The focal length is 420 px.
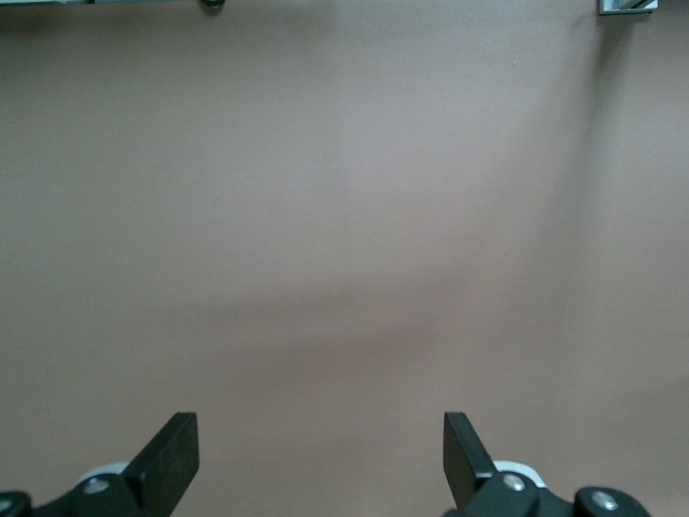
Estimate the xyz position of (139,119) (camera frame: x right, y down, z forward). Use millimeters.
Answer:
(-273, -189, 543)

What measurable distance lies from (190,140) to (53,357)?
35.3 centimetres

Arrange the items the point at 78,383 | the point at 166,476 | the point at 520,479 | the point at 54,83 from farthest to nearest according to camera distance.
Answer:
the point at 78,383, the point at 54,83, the point at 166,476, the point at 520,479

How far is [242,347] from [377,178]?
0.30 m

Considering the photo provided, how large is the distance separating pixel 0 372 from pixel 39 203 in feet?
0.79

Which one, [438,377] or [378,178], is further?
[438,377]

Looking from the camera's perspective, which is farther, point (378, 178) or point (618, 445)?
point (618, 445)

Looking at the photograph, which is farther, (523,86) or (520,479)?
(523,86)

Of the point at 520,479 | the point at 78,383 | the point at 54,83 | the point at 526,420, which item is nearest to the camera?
the point at 520,479

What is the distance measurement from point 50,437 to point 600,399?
2.690ft

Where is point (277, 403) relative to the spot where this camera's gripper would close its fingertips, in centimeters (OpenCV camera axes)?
(-9.3, 14.2, 44.2)

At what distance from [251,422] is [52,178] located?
428 millimetres

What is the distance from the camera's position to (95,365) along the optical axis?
0.58 meters

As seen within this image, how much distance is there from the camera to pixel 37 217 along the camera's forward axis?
0.55 metres

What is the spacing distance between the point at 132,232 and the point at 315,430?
38.2cm

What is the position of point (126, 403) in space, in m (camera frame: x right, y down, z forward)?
(-0.314, 0.199, 0.587)

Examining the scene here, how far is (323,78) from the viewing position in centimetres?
55.7

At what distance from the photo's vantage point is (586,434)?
0.66 m

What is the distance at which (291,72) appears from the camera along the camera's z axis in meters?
0.55

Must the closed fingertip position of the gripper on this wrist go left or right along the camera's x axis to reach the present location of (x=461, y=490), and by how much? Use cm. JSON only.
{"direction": "right", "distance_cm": 4.5}

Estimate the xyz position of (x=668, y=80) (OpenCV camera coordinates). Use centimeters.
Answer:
(46.2, -26.4, 59.7)

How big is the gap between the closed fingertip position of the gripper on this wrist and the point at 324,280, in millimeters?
428

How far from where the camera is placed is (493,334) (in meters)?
0.62

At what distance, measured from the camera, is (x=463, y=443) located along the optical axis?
0.13 meters

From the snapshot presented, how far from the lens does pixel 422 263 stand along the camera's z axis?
600 millimetres

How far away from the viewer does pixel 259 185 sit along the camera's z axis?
56.7cm

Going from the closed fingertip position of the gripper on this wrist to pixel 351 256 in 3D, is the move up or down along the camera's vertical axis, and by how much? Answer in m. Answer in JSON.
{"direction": "up", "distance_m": 0.071}
